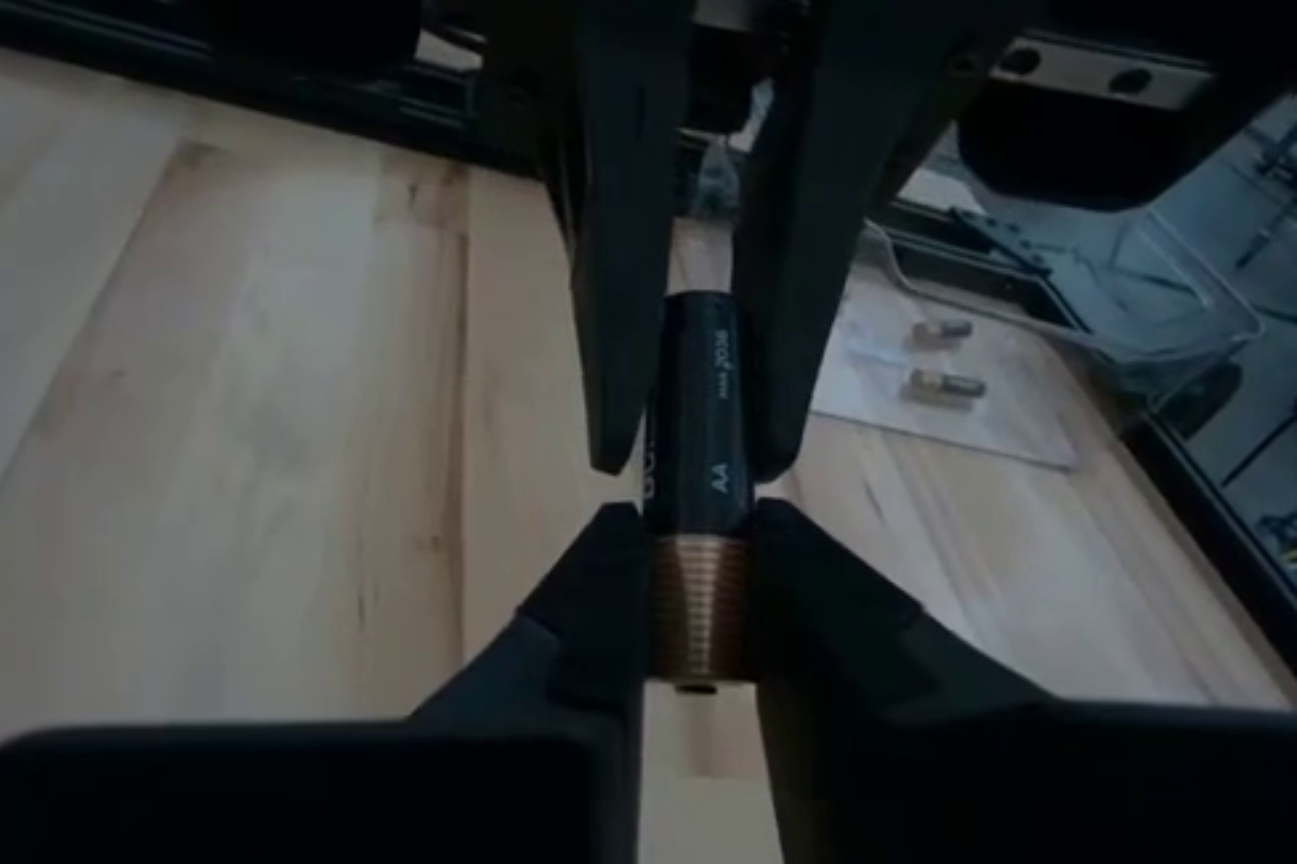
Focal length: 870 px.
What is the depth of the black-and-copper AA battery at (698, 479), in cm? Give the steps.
True size ≈ 5.0 cm
Edge pixels: (698, 293), (698, 689)
Apparent size = 689 - 293 = 396 px
Depth = focal length · true size / apparent size = 870 · 5.0 / 396 = 11.0 cm
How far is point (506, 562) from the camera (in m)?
0.293
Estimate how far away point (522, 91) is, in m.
0.144
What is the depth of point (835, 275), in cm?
11.7
